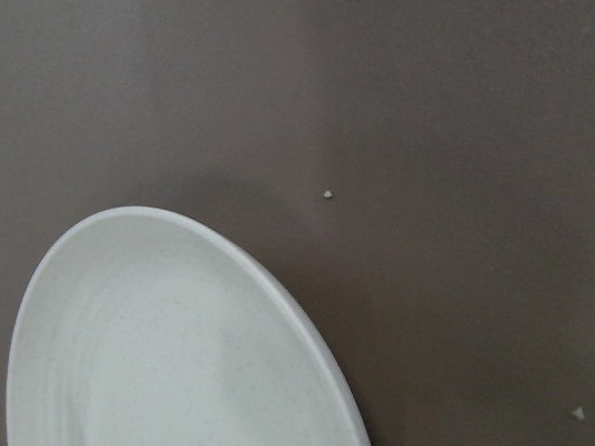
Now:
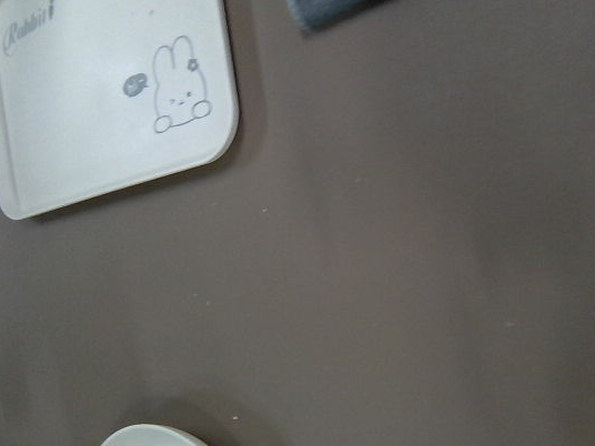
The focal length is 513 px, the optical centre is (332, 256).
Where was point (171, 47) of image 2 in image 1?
out of view
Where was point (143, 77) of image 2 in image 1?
out of view
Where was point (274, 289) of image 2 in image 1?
out of view
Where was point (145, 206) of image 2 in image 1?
out of view
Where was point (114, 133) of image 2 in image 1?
out of view
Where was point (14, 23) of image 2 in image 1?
out of view
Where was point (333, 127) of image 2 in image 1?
out of view
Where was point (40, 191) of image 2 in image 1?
out of view
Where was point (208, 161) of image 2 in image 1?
out of view
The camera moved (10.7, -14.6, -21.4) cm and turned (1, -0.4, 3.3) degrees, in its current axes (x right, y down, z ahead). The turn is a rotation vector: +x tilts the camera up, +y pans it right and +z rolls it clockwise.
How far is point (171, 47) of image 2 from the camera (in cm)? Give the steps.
Same point in image 1: out of view, so can't triangulate
Depth ≈ 36.4 cm
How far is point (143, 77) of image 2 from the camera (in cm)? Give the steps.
Same point in image 1: out of view, so can't triangulate
Depth ≈ 38.0 cm
